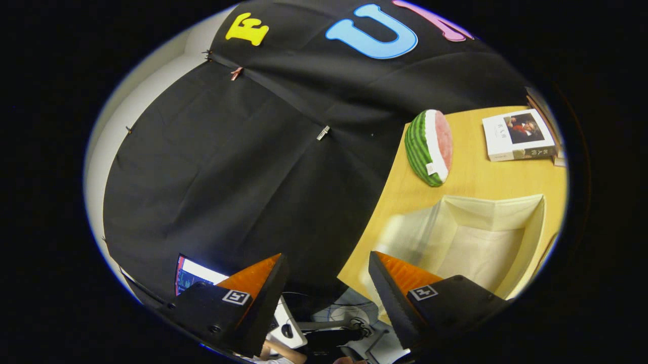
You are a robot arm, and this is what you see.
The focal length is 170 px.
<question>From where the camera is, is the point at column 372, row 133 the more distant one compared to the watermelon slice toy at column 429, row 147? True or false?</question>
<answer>True.</answer>
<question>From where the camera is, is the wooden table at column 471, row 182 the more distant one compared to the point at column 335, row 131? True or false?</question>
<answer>False.</answer>
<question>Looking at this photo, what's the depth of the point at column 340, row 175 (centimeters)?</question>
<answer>Roughly 95.2 cm.</answer>
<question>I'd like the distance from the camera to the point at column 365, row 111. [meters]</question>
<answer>Roughly 0.743 m.</answer>
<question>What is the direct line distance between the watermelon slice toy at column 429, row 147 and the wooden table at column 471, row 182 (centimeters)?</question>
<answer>Roughly 16.6 cm.</answer>
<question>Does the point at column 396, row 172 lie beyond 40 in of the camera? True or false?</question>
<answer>False.</answer>
